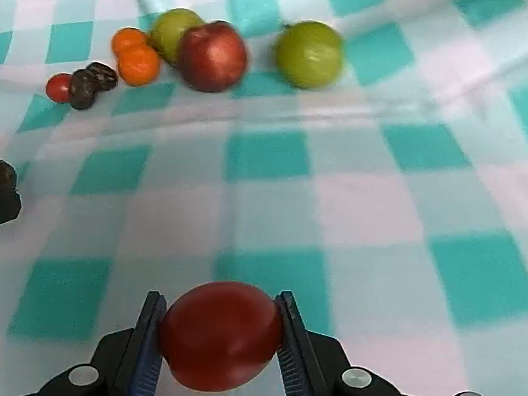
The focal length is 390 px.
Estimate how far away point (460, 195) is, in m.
0.204
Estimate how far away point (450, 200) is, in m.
0.202
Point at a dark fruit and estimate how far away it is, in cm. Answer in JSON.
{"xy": [82, 82], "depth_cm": 35.1}
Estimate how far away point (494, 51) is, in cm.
22.2
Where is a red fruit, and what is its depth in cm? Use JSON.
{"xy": [221, 332], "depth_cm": 10.0}
